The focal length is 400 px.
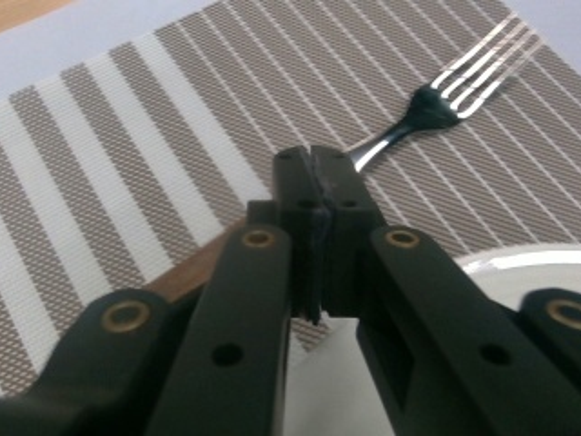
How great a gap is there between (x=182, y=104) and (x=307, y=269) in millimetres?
106

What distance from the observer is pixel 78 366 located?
53 mm

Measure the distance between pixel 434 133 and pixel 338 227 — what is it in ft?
0.337

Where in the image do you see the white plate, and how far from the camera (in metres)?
[569,264], 0.115 metres

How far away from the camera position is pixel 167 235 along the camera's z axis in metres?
0.145

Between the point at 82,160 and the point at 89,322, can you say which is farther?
the point at 82,160

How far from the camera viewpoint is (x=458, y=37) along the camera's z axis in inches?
7.34

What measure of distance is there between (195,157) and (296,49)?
6.9cm

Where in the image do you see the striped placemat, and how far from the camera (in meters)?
(77, 182), 0.149 meters

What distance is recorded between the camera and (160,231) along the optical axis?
0.476 ft

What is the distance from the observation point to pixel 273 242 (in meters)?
0.079

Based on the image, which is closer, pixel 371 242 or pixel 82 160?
pixel 371 242

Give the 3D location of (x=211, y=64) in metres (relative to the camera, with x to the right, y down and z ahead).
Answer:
(-0.035, -0.067, 0.172)

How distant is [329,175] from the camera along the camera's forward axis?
101 millimetres

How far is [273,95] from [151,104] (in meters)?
0.051

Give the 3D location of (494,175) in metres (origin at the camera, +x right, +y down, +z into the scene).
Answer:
(0.084, -0.018, 0.163)

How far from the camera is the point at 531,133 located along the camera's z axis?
17.1 cm

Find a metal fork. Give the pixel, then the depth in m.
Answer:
[433, 106], 0.168 m

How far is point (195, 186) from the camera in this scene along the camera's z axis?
0.499ft
